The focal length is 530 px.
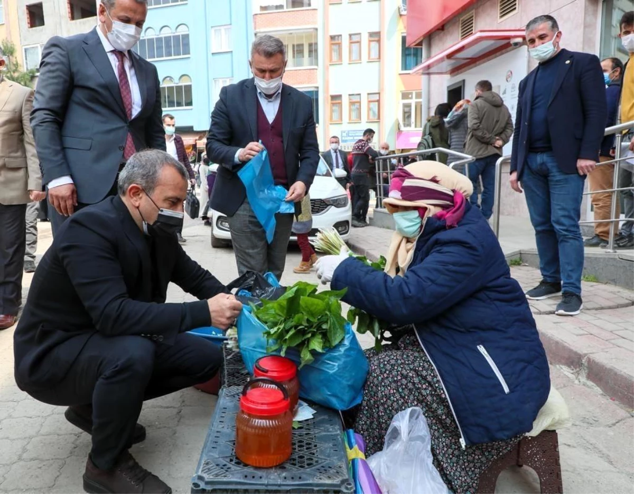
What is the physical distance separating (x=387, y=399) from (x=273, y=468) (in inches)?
24.3

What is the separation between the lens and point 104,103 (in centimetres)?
298

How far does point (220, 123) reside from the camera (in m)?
3.46

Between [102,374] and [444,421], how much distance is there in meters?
1.34

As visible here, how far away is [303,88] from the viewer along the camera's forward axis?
30516mm

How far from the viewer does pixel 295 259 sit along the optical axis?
297 inches

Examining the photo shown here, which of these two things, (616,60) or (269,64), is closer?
(269,64)

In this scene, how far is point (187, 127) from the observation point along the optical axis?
32.2 metres

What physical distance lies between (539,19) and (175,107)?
30545 millimetres

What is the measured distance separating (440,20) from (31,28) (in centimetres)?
3302

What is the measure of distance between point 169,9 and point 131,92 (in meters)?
32.2

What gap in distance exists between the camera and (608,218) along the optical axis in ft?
19.9

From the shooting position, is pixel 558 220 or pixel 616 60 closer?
pixel 558 220

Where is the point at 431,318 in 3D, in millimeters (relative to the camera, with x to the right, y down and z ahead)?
(468, 293, 2186)

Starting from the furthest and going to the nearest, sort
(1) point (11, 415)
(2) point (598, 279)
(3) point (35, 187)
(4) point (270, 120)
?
(2) point (598, 279), (3) point (35, 187), (4) point (270, 120), (1) point (11, 415)

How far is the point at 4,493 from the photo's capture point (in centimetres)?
222

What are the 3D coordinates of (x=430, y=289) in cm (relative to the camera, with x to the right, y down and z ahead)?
(44, 16, 205)

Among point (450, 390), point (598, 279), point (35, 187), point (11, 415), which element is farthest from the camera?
point (598, 279)

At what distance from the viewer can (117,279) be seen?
6.95ft

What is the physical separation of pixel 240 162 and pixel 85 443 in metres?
1.76

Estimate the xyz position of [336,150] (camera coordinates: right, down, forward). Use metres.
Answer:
(0.43, -2.16, 11.95)

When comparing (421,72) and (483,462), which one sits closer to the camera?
(483,462)

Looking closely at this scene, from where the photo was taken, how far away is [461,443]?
202cm
